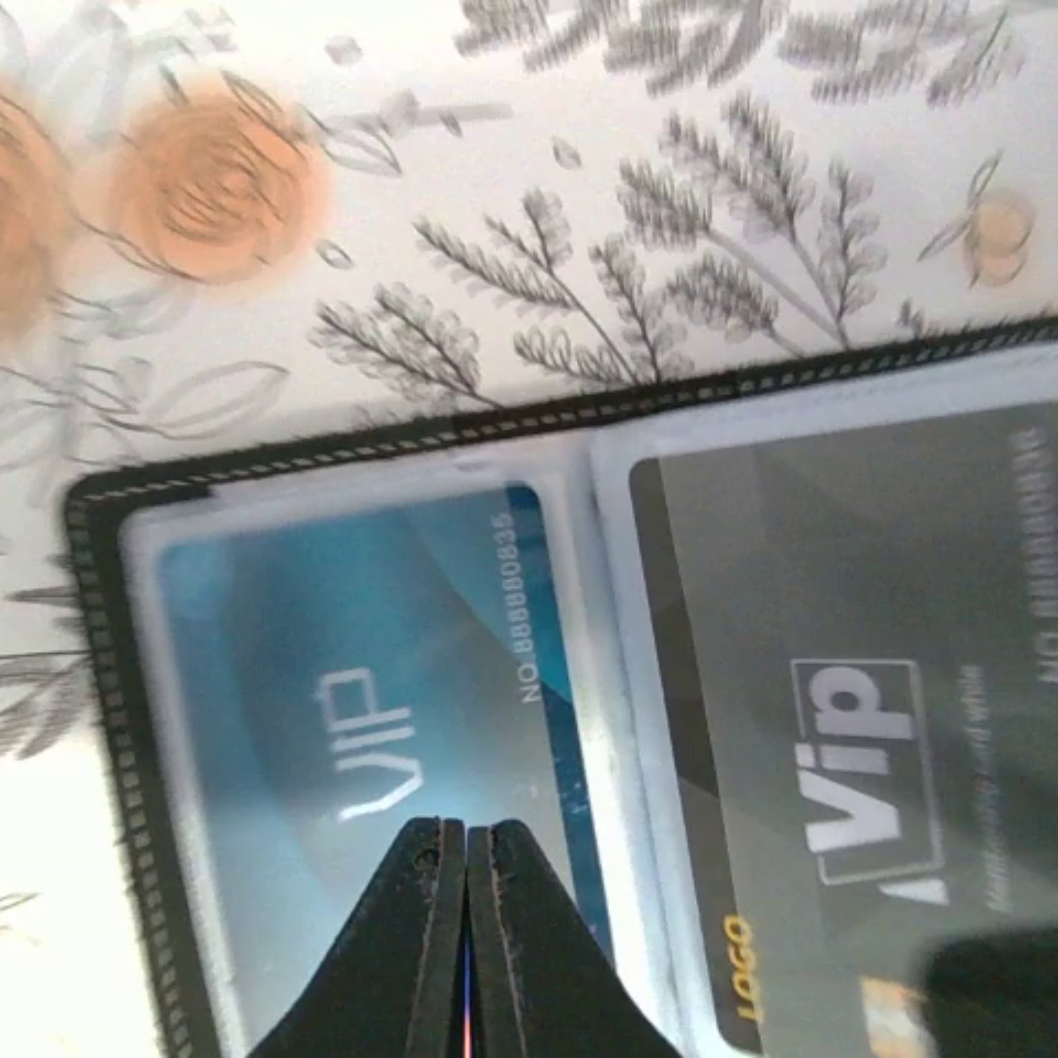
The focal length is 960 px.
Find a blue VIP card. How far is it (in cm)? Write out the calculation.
Position in the image: (362, 627)
Edges: (175, 798), (576, 733)
Size in the image = sqrt((576 - 175)^2 + (798 - 733)^2) = 406 px
Physical size: about 6.0 cm
Depth = focal length * physical size / size in the image = 960 * 6.0 / 406 = 14.2 cm
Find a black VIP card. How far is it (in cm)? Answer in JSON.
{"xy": [880, 578], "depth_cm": 11.9}
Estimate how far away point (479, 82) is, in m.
0.141
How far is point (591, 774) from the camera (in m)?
0.144
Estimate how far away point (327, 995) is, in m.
0.061
